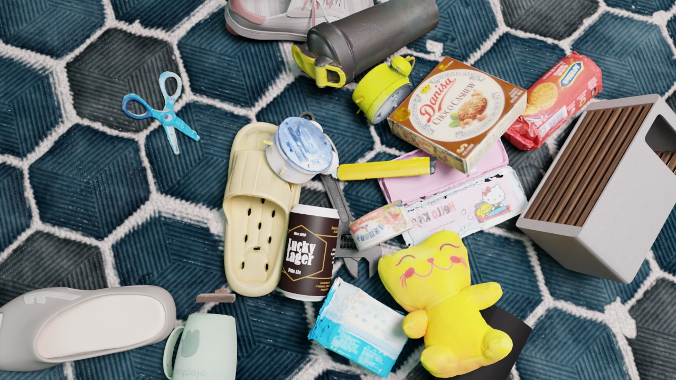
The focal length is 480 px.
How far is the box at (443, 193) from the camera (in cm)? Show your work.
Opposite edges: (402, 234), (525, 194)
Physical size across the line of sight ≈ 19.6 cm
Size in pixels = sqrt((525 - 402)^2 + (234 - 194)^2) = 129 px
Distance = focal length * physical size / size in pixels = 480 * 19.6 / 129 = 72.9 cm
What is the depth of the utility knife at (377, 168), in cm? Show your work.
Opposite edges: (331, 174), (435, 164)
Physical size across the line of sight ≈ 15.4 cm
Size in pixels = sqrt((435 - 331)^2 + (174 - 164)^2) = 104 px
Distance = focal length * physical size / size in pixels = 480 * 15.4 / 104 = 71.1 cm
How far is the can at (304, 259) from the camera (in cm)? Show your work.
Opposite edges: (316, 206), (302, 300)
Physical size across the line of sight ≈ 13.5 cm
Size in pixels = sqrt((316 - 302)^2 + (300 - 206)^2) = 95 px
Distance = focal length * physical size / size in pixels = 480 * 13.5 / 95 = 68.2 cm
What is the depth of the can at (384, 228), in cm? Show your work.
Opposite edges: (352, 238), (407, 212)
Physical size across the line of sight ≈ 8.5 cm
Size in pixels = sqrt((407 - 352)^2 + (238 - 212)^2) = 61 px
Distance = focal length * physical size / size in pixels = 480 * 8.5 / 61 = 66.9 cm
